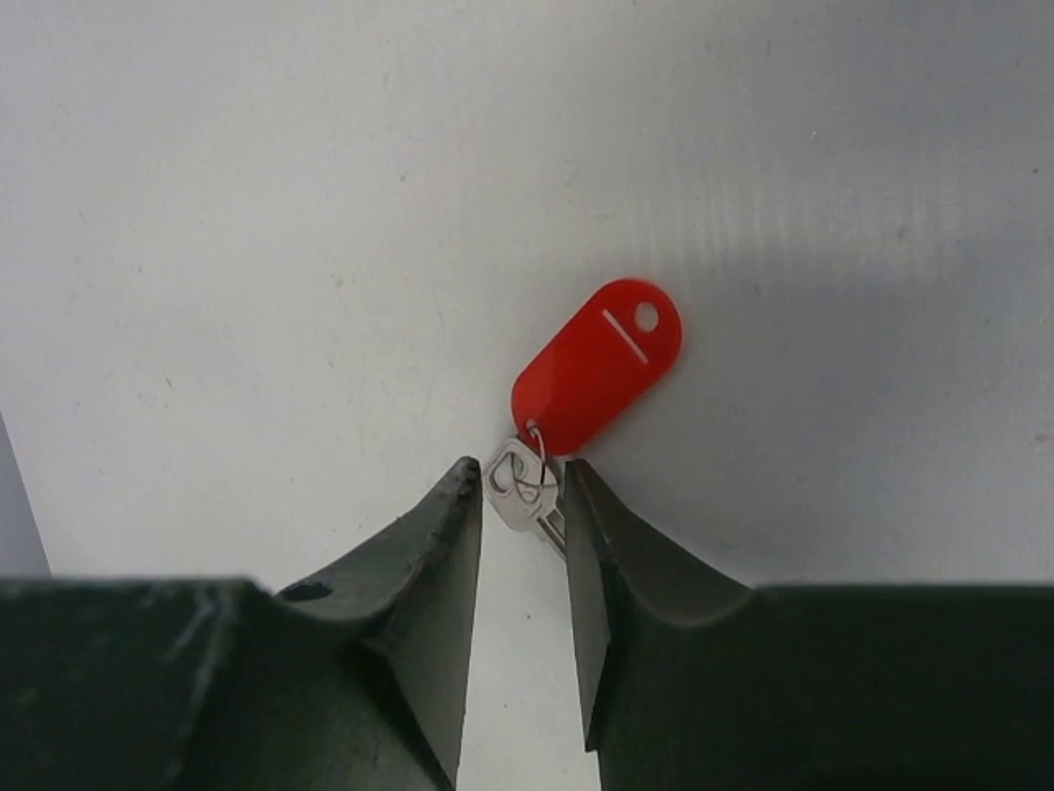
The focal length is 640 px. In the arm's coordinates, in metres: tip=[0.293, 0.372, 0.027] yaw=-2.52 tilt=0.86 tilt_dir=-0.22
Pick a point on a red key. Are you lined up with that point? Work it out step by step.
Red key: at (616, 346)
Going straight down, the gripper lands at: (540, 467)
Gap right in the picture ≈ 0.020 m
Gap up in the picture ≈ 0.033 m
Picture right, in the arm's axes = (cos(yaw), sin(yaw)) = (cos(-2.52), sin(-2.52)) = (-0.813, -0.582)
Picture up, in the arm's axes = (-sin(yaw), cos(yaw)) = (0.582, -0.813)
Move = gap right · picture right + gap up · picture up = 0.020 · (-0.813, -0.582) + 0.033 · (0.582, -0.813) = (0.003, -0.038) m
New position = tip + move = (0.293, 0.372) + (0.003, -0.038) = (0.296, 0.334) m
Length of the move = √(0.003² + (-0.038)²) = 0.038 m
Lined up (within 0.02 m)? 0.038 ≥ 0.02, so no
